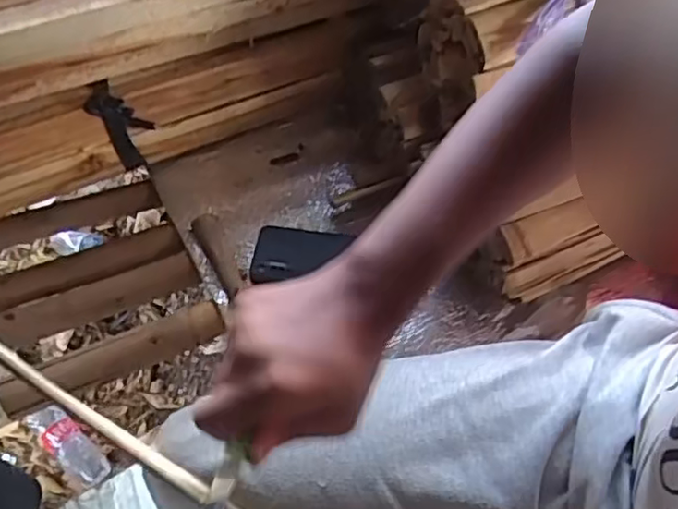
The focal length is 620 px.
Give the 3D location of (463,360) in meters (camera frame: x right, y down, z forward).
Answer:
(0.106, 0.091, 0.523)

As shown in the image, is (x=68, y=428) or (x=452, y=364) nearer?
(x=452, y=364)

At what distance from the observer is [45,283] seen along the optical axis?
0.743 m

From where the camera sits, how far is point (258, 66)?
79.2 centimetres

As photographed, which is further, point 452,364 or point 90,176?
point 90,176

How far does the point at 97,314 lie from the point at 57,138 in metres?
0.201

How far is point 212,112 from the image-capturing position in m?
0.793

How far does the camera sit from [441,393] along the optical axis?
48.3cm

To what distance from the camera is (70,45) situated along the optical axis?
69.7 centimetres

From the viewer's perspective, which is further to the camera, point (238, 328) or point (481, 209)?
point (481, 209)

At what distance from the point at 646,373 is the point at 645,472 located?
0.108 m

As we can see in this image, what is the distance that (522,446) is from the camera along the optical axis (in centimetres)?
43.4

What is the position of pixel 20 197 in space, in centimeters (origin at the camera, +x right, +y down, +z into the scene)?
(-36.2, -6.4, 74.8)

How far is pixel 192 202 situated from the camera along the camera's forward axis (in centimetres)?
78.4

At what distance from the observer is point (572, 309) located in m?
0.688

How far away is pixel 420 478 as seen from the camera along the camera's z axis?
0.447 metres

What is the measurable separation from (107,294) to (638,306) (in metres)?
0.560

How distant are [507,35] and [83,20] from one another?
433mm

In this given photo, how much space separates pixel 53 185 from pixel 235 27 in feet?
0.923

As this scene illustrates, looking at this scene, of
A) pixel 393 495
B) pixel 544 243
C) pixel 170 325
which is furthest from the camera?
pixel 170 325

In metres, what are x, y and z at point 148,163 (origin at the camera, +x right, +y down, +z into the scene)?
(-0.236, -0.112, 0.805)

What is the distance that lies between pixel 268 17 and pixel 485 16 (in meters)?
0.295

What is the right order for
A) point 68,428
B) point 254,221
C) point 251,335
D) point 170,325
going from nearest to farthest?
point 251,335 < point 170,325 < point 254,221 < point 68,428
